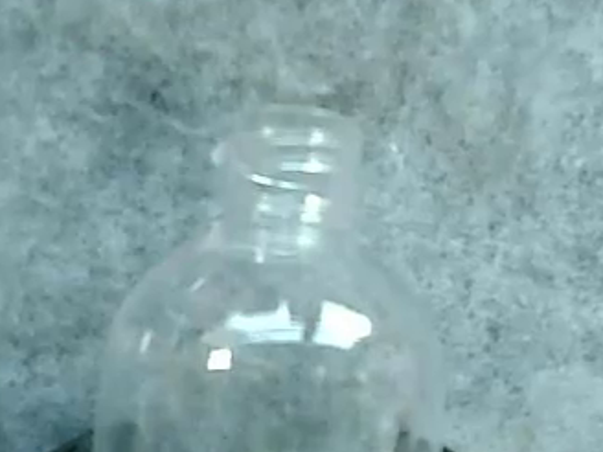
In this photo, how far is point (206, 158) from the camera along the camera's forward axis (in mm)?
132

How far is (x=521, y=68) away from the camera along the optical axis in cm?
14.9

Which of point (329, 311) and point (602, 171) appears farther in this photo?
point (602, 171)

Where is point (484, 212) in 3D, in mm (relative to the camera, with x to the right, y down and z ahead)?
(31, -2, 144)

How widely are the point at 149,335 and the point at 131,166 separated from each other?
27mm

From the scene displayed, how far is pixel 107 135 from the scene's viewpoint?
0.420ft

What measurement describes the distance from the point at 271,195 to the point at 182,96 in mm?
21

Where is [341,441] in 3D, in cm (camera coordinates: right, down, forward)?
(0.6, 3.2, 12.1)

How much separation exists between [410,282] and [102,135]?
0.181ft

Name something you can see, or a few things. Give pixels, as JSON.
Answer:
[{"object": "clear bottle", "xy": [260, 355]}]

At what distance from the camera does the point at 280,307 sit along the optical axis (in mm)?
122

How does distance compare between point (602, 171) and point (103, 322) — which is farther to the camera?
point (602, 171)

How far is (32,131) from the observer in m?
0.12

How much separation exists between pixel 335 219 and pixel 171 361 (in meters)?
0.04

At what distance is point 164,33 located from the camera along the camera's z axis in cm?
13.2

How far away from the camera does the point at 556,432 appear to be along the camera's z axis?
0.468 feet

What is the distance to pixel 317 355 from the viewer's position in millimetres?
122
